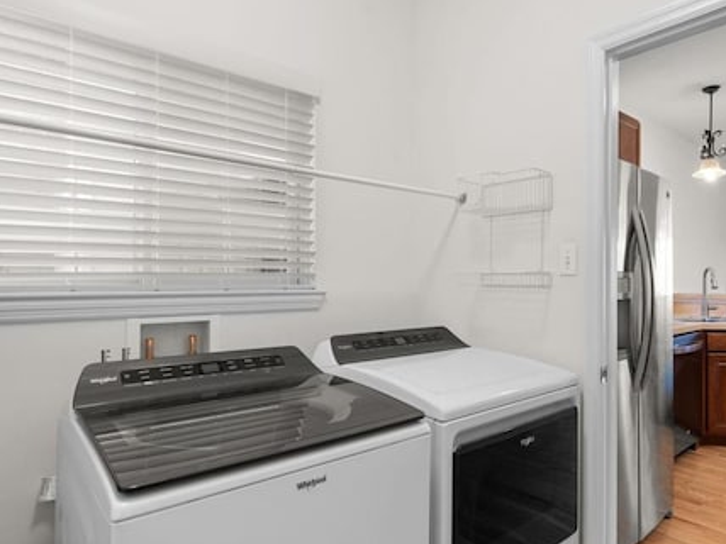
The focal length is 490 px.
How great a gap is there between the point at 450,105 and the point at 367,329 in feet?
3.51

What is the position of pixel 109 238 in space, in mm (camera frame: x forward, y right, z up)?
(1587, -769, 104)

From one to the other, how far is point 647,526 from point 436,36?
2483 mm

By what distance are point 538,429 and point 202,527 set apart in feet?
3.26

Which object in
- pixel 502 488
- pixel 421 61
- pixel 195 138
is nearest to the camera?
pixel 502 488

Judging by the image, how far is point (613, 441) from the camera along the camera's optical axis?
1650 mm

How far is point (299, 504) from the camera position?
99 centimetres

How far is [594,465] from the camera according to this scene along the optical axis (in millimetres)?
1617

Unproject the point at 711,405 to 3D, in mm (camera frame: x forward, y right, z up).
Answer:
(3441, 2613, -1002)

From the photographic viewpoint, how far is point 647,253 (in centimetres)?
209

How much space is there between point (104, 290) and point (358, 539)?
3.44ft

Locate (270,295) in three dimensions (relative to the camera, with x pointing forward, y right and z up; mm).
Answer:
(1861, -334, -88)

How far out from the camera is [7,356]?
1.43 m

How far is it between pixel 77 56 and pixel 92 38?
0.25ft

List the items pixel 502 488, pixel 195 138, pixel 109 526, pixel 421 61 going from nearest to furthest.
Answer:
pixel 109 526, pixel 502 488, pixel 195 138, pixel 421 61

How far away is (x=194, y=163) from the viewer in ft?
5.77

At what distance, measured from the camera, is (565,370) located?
168 centimetres

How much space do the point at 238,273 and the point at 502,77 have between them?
1303 mm

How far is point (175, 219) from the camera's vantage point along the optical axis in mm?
1709

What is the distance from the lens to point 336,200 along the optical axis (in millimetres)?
2090

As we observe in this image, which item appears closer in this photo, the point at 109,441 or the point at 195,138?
the point at 109,441

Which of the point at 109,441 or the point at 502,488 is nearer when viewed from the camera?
the point at 109,441

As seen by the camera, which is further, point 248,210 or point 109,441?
point 248,210
